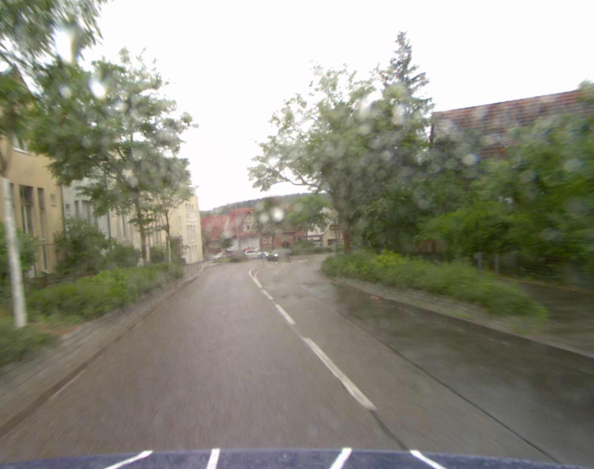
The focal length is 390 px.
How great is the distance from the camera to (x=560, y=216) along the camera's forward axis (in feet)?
40.0

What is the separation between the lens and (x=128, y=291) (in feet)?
28.5

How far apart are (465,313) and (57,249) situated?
17.3 metres

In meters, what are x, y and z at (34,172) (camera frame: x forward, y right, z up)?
(15.90, -12.03, 2.91)

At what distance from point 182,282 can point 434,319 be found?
1282 cm

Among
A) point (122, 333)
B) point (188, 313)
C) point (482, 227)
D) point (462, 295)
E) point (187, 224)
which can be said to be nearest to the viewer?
point (122, 333)

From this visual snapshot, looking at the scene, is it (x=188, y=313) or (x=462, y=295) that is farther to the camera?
(x=188, y=313)

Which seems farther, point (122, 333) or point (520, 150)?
point (520, 150)

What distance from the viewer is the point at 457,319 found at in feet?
28.7

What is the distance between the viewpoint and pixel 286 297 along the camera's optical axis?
14.3 m

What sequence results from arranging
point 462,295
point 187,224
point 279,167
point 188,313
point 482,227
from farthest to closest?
point 187,224 > point 279,167 > point 482,227 > point 188,313 > point 462,295

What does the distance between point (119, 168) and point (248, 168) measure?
8.25m

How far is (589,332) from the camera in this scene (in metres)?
7.30

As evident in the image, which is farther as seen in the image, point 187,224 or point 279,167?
point 187,224

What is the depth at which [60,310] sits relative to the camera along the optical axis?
6.43 meters

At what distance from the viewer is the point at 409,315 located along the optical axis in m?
10.5

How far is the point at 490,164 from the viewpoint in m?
24.8

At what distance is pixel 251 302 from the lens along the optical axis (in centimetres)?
1262

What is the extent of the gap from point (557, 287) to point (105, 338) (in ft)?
36.5

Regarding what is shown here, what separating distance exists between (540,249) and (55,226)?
1888 cm

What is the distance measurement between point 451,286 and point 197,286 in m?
12.3

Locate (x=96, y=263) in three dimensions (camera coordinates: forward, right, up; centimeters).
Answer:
(1742, -990, -138)

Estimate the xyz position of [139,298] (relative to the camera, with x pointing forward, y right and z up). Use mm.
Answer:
(9969, -4360, -1750)
